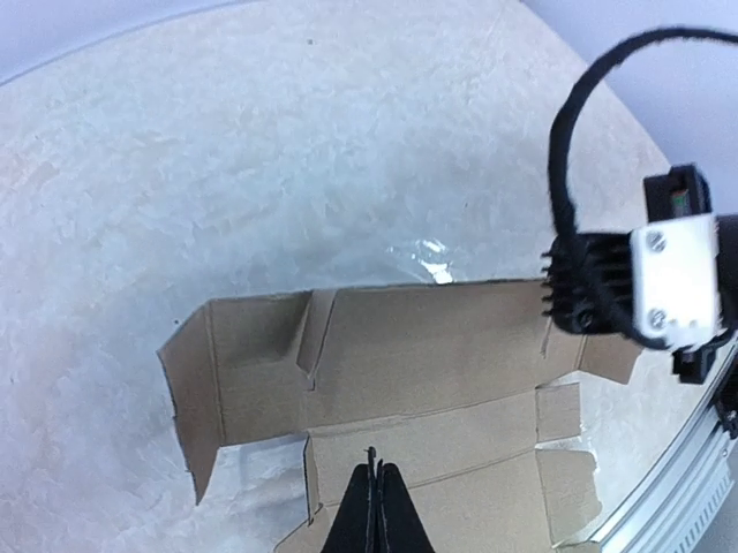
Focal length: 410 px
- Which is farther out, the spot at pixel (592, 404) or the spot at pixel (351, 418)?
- the spot at pixel (592, 404)
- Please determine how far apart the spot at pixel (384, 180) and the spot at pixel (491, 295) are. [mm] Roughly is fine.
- 171 mm
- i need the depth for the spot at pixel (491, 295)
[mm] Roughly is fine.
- 227 mm
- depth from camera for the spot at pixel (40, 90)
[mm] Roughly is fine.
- 324 mm
